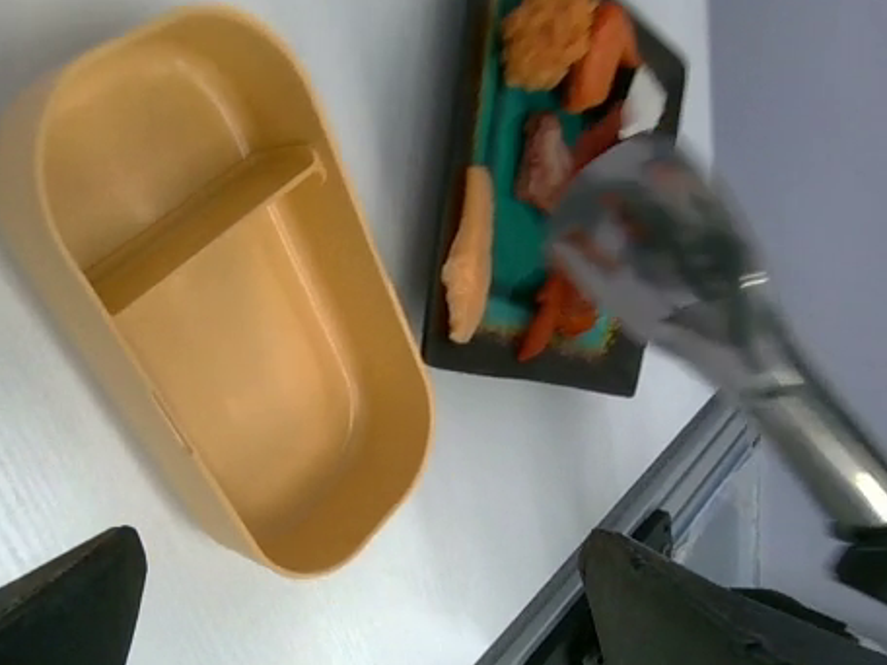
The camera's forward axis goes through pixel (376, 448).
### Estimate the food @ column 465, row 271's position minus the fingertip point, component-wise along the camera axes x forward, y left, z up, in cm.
(18.4, -4.1, 9.7)

